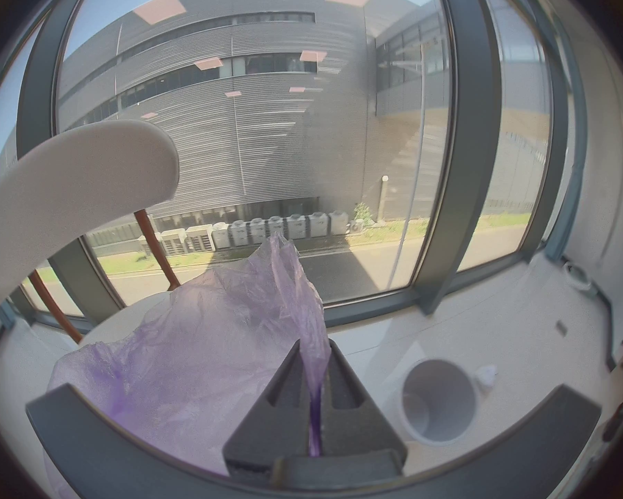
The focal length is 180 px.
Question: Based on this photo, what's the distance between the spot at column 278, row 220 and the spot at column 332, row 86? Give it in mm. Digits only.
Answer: 419

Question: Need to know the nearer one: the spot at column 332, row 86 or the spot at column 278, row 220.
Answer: spot at column 332, row 86

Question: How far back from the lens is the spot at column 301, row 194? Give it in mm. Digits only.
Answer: 525

